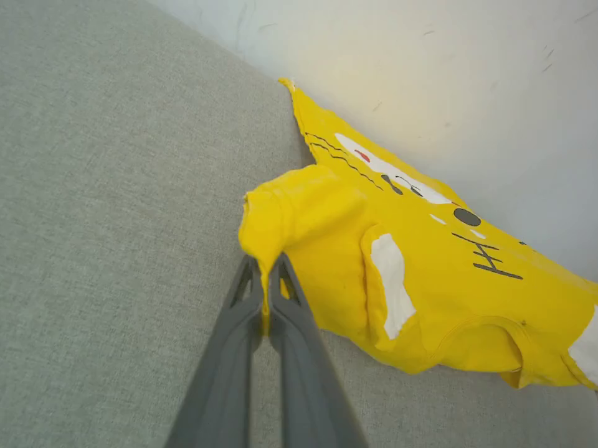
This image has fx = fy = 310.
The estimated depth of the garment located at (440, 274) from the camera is 10 inches.
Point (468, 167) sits 25 inches from the camera.
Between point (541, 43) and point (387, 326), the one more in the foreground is point (387, 326).
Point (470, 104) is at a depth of 21 inches.
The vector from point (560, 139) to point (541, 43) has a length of 8 inches.
